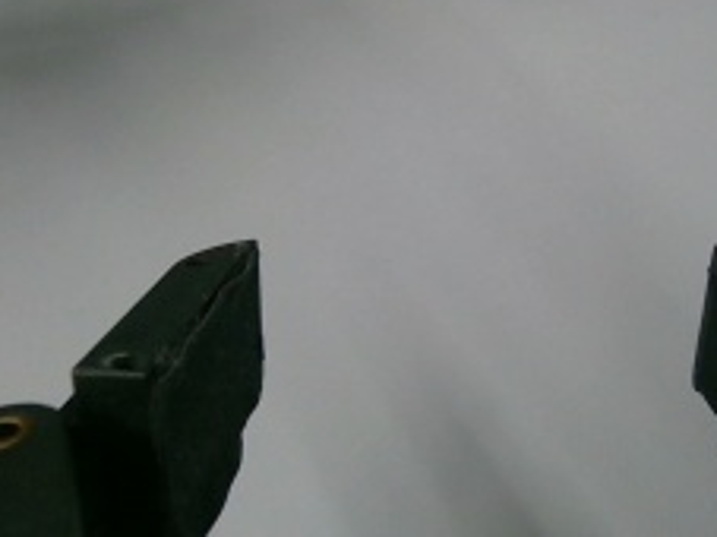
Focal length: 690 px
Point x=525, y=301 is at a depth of 19.2 cm.
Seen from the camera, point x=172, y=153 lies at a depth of 26.8 cm.
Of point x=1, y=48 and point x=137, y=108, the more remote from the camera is point x=1, y=48.
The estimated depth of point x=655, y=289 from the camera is 18.4 cm.
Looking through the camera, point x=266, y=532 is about 17.1 cm away.
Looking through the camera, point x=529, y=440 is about 16.8 cm away.
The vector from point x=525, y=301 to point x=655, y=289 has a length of 3.6 cm.
